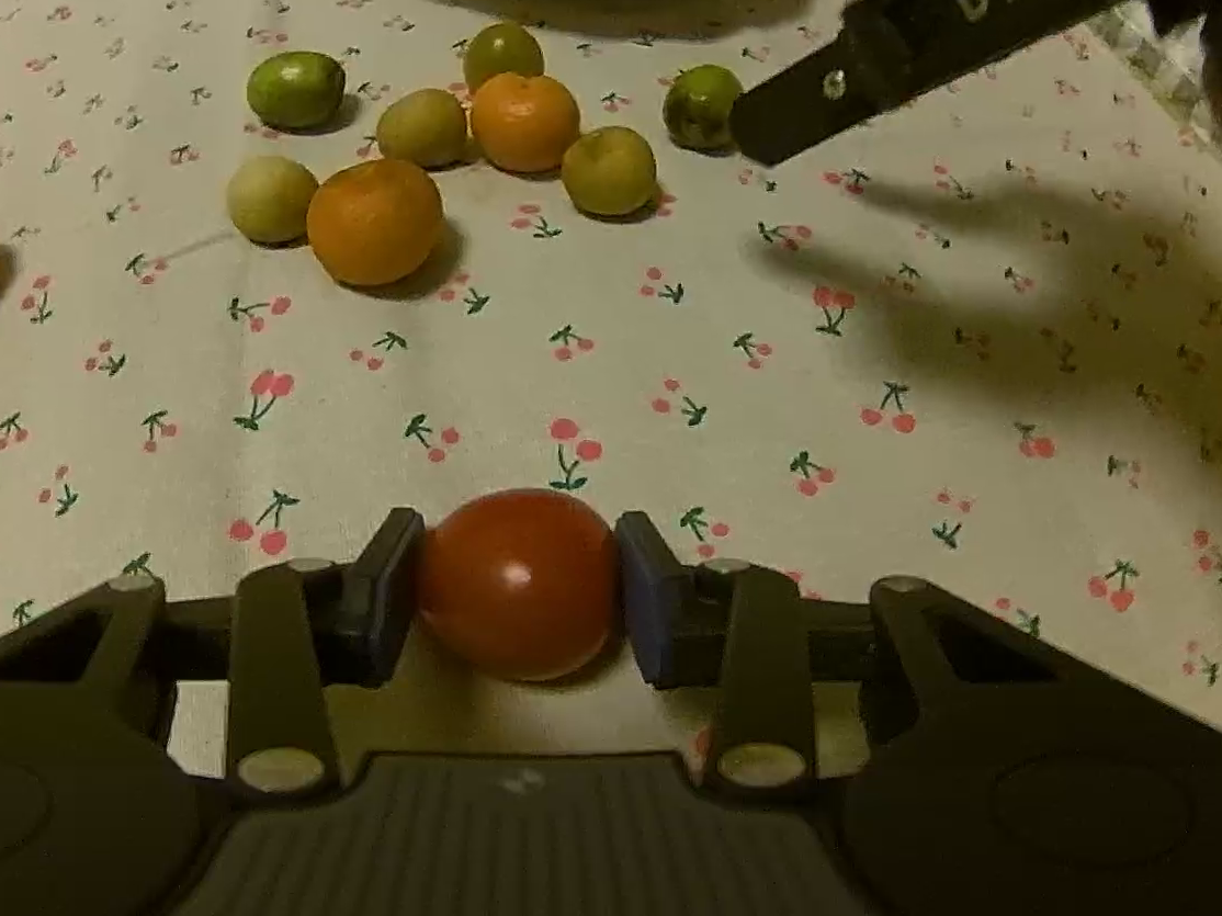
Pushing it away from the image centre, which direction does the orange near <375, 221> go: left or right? Left
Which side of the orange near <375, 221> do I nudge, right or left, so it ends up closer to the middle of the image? Left
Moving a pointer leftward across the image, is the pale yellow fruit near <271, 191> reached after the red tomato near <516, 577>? Yes
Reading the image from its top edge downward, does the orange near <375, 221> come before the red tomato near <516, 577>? Yes
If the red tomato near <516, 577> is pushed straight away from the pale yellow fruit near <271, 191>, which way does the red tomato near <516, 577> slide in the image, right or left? Right
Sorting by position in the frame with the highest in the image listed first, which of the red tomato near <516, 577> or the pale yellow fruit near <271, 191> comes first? The pale yellow fruit
